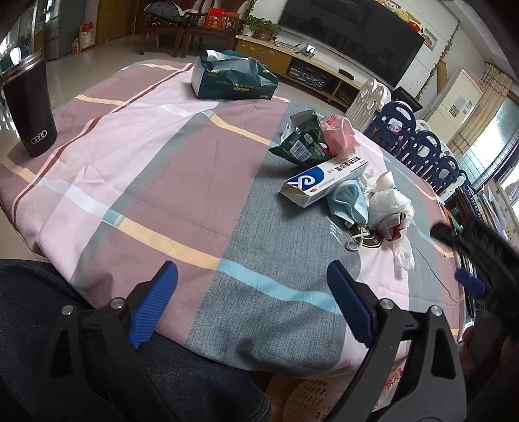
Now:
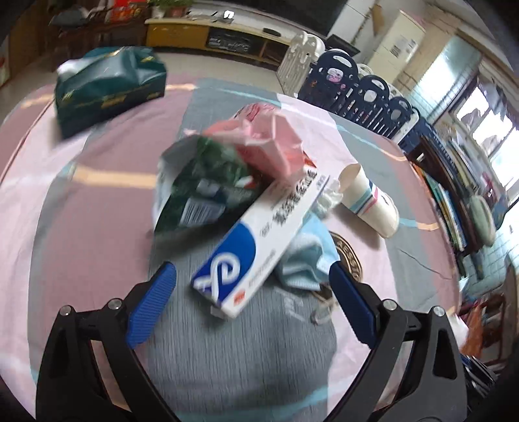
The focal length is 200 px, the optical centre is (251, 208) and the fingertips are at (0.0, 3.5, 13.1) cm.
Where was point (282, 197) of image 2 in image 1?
[340, 162]
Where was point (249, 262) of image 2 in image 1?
[320, 180]
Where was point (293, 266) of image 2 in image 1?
[340, 200]
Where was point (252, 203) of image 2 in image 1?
[324, 161]
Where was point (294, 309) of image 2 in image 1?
[336, 233]
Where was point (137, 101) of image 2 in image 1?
[252, 96]
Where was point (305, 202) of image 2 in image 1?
[352, 167]
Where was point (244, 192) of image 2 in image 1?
[322, 152]
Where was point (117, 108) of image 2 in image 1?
[240, 95]
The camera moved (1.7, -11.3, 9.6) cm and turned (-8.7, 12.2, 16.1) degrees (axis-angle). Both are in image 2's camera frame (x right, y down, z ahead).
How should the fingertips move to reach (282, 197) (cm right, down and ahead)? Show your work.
Match in image 1: (340, 162)
Lens distortion: too large to triangulate
Depth by eye ≈ 14.8 cm
Right of the camera = (x − centre x) × depth ÷ focal length = (282 − 251) × 14.8 ÷ 200 = 2.3 cm
Down from the camera = (y − centre y) × depth ÷ focal length = (197 − 208) × 14.8 ÷ 200 = -0.8 cm
From the fingertips = (right, down, depth) − fingertips = (2.3, -0.8, 14.8) − (0.0, 3.5, 13.1) = (2.3, -4.3, 1.7) cm
If I closed now, would that point be between the fingertips? no
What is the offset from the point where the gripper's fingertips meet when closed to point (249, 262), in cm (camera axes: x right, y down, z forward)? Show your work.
Match in image 1: (320, 180)
Lens distortion: small
Corrected for the turn = (320, 180) rotated by (8.7, -12.2, -16.1) degrees = (263, 138)
Parallax in y = 138 − 262 = -124 px
Pixels from centre = 138 − 208 = -70 px
Depth = (focal length × move down − pixels from centre × move ahead) ÷ parallax = (200 × (-11.3) − (-70) × 9.6) ÷ (-124) = (-2260 − (-672)) ÷ (-124) = -1588 ÷ (-124) = 12.8 cm
Right of the camera = (x − centre x) × depth ÷ focal length = (249 − 251) × 12.8 ÷ 200 = -0.1 cm
Down from the camera = (y − centre y) × depth ÷ focal length = (262 − 208) × 12.8 ÷ 200 = 3.5 cm
From the fingertips = (right, down, depth) − fingertips = (-0.1, 3.5, 12.8) − (0.0, 3.5, 13.1) = (-0.1, 0.0, -0.3) cm
If I closed now, would that point be between the fingertips? yes
